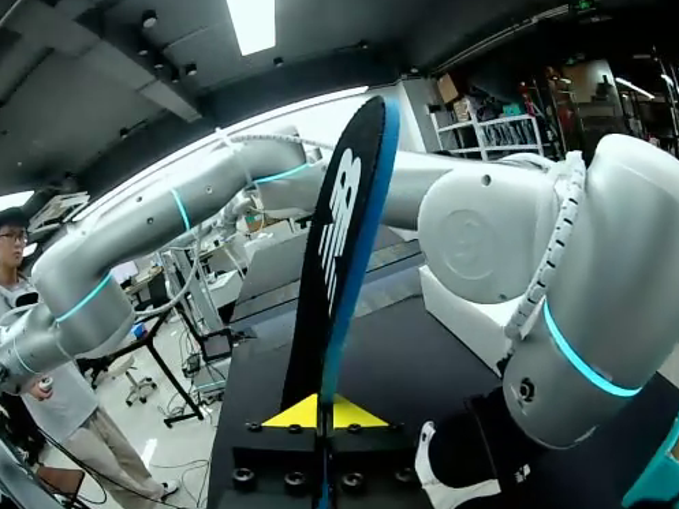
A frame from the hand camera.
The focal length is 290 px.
[request] Work out how far pixel (200, 294) is from pixel (131, 358). Use m.
[reply] about 1.17 meters
[request] What is the distance between pixel (223, 88) and pixel (157, 408), measured point to point? Use m.
[reply] about 4.70 meters
[request] Pick the nearer of pixel (258, 64) and pixel (131, 358).
[reply] pixel (131, 358)
